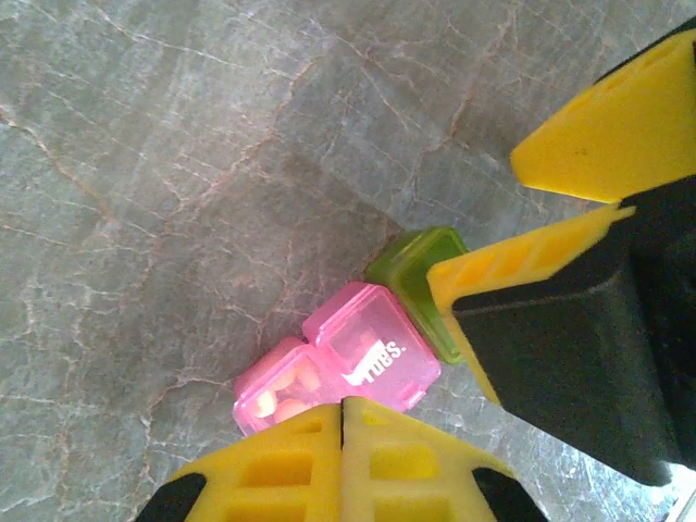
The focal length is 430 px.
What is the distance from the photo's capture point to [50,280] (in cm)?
11.8

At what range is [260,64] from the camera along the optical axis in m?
0.134

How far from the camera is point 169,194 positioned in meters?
0.127

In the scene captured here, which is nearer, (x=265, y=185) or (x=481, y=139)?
(x=265, y=185)

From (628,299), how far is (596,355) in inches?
0.49

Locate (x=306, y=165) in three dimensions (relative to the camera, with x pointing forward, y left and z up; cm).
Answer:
(14.1, 1.2, 3.2)

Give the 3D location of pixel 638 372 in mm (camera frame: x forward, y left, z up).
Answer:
(73, -51, -19)

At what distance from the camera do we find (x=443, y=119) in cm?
15.8

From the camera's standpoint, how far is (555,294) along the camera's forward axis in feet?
0.235

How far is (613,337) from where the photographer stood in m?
0.069

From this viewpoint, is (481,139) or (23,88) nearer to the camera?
(23,88)

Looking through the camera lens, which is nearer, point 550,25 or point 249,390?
point 249,390

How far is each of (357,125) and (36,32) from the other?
94mm

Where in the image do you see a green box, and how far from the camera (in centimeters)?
(413,277), 13.1 centimeters

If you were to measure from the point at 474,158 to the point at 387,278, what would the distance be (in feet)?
0.220

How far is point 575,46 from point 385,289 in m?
0.139

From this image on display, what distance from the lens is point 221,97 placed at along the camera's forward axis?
0.428ft

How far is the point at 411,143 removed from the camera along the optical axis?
0.507 feet
